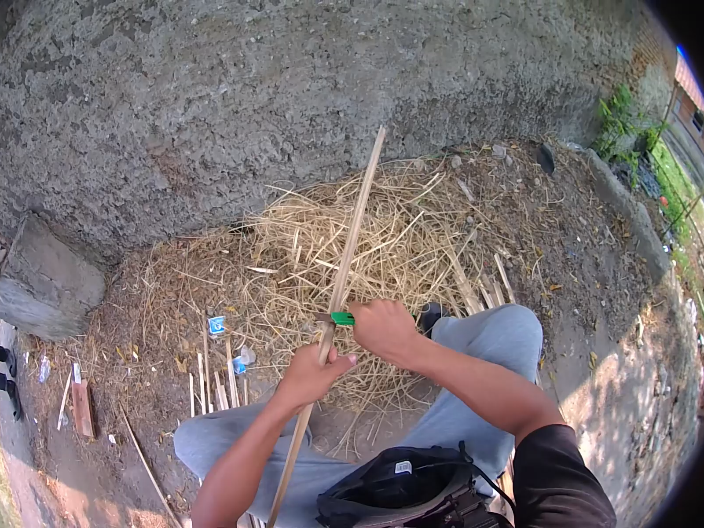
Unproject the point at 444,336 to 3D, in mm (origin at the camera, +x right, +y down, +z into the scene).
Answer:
(265, 203, 719)

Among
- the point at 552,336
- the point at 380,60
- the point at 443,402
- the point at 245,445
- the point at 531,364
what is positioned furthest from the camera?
the point at 552,336

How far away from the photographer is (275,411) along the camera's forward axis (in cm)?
30.3

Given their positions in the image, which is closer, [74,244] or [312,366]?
[312,366]

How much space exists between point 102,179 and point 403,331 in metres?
0.998

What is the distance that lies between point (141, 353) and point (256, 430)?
2.839ft

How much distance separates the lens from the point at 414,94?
821 mm

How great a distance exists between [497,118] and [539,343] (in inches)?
43.76

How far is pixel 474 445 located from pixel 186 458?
0.461m

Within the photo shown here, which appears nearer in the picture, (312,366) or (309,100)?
(312,366)

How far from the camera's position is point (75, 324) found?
28.72 inches

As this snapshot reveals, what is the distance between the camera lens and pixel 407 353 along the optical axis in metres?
0.370

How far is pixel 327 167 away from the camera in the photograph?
1.001m

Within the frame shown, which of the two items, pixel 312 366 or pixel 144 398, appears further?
pixel 144 398

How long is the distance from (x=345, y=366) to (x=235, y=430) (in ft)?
0.706

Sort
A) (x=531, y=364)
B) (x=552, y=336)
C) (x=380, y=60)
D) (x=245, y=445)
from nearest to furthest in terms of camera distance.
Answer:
(x=245, y=445), (x=531, y=364), (x=380, y=60), (x=552, y=336)

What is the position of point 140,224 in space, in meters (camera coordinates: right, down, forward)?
(-0.834, -0.162, 0.836)

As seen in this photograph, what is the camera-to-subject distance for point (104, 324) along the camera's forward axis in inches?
30.78

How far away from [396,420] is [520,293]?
0.630 meters

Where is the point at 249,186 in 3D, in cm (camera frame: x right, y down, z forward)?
(-37.3, -28.8, 92.4)

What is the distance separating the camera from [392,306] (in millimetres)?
398

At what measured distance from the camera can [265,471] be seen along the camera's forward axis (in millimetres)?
319

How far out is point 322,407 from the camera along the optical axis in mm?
747
